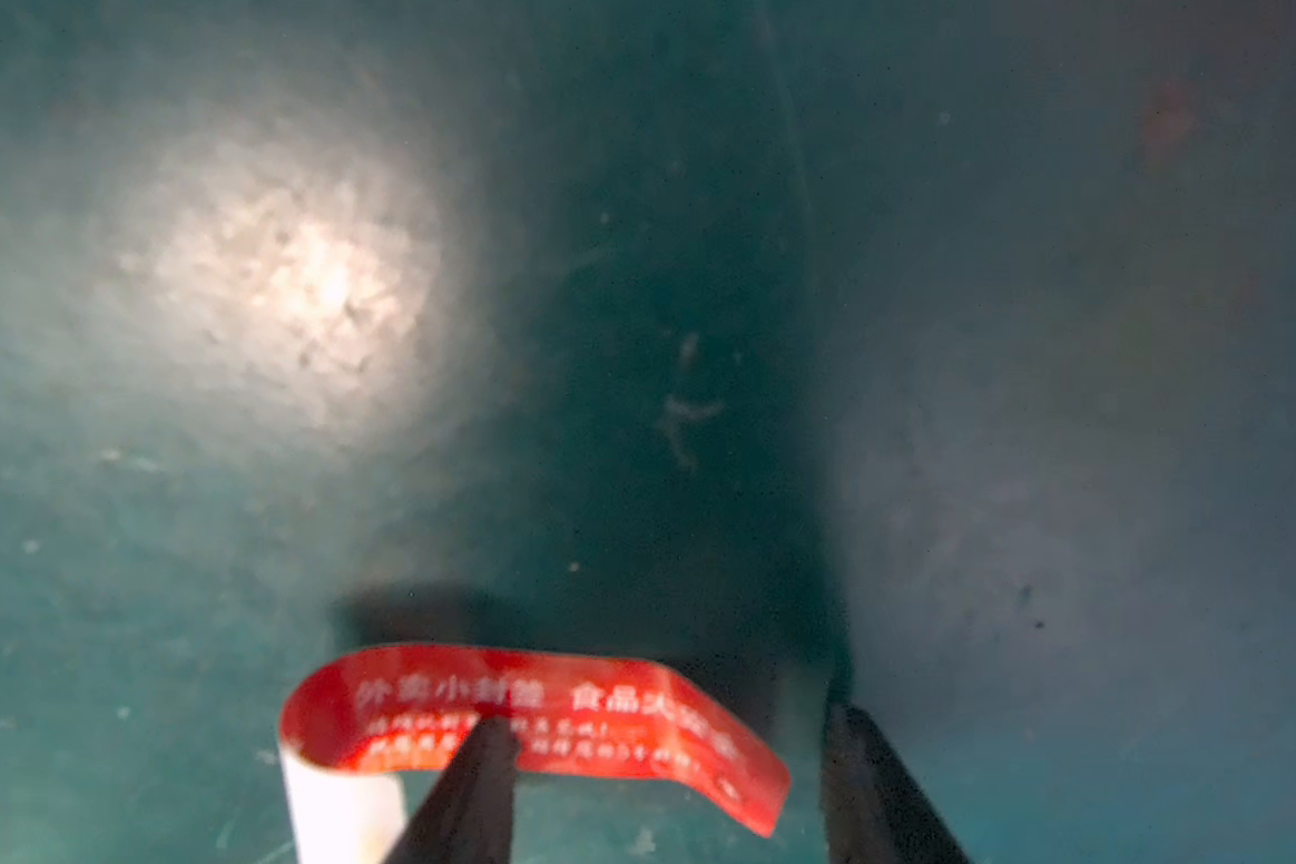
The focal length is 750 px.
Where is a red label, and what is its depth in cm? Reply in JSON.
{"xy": [605, 715], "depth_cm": 8.9}
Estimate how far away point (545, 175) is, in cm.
6.5
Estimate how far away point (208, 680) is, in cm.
8.9
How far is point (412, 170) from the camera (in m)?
0.07
